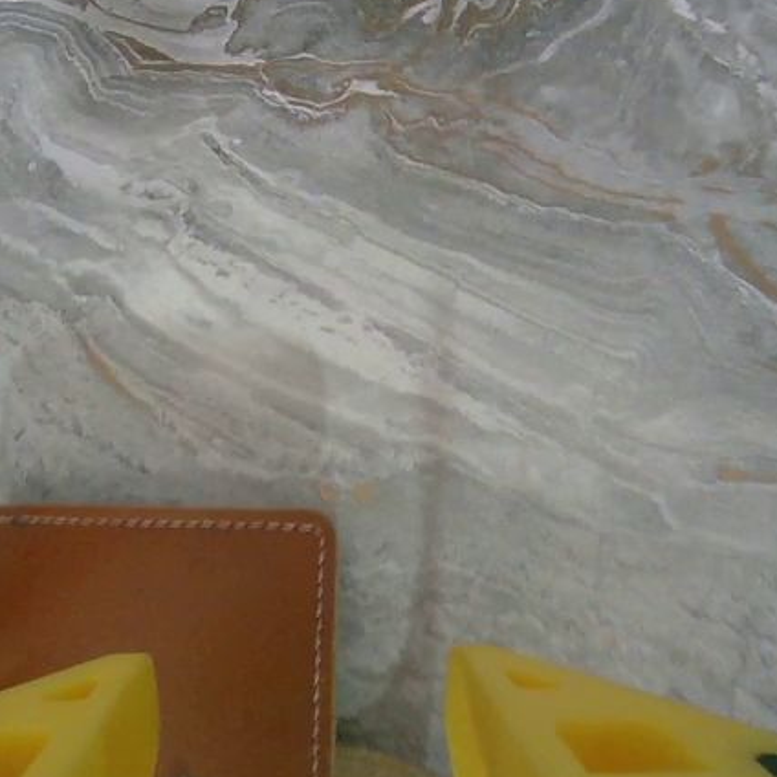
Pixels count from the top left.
i need the depth for the brown leather wallet near (224,594)
[cm] Number only.
12.9

Where does the brown leather wallet near (224,594) sit laterally compared with the fingertips in cm? Number only. Positive means right.
-1.3

